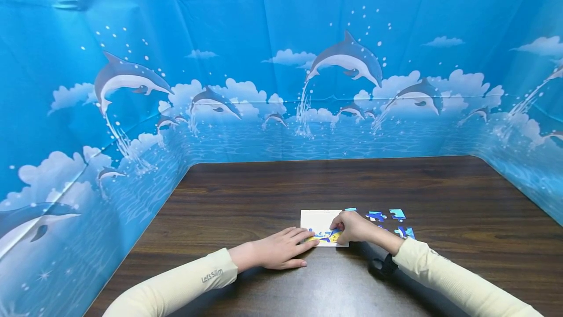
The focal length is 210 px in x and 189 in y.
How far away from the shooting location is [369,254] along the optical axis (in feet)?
1.474

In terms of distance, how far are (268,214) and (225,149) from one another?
322 mm

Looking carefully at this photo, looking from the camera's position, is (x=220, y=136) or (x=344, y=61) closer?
(x=344, y=61)

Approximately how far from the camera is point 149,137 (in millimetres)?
591

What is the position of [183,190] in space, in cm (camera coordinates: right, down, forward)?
(-34.0, 11.6, 67.6)

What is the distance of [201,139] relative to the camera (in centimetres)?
72.5

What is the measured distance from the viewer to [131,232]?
53.2 centimetres

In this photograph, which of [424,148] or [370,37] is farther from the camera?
[424,148]

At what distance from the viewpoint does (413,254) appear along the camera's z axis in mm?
334

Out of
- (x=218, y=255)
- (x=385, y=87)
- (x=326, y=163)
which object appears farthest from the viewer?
(x=326, y=163)

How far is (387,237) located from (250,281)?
292 millimetres

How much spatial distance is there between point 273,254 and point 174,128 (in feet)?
1.741

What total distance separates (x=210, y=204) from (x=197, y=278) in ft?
0.998

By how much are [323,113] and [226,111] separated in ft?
0.971

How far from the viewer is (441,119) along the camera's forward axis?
61.1cm

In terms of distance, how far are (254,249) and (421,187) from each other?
19.33 inches

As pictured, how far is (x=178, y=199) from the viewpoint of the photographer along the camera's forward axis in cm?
64.1

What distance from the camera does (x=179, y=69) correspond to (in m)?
0.571

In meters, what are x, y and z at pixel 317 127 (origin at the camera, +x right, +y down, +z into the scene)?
(0.093, -0.109, 0.657)

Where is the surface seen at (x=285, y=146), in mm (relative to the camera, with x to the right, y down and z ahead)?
(-7, -45, 714)

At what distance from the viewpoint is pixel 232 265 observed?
0.355 metres

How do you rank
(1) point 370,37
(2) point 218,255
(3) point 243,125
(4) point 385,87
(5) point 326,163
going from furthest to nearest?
(5) point 326,163 > (3) point 243,125 > (4) point 385,87 > (1) point 370,37 > (2) point 218,255

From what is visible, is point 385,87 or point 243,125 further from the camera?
point 243,125
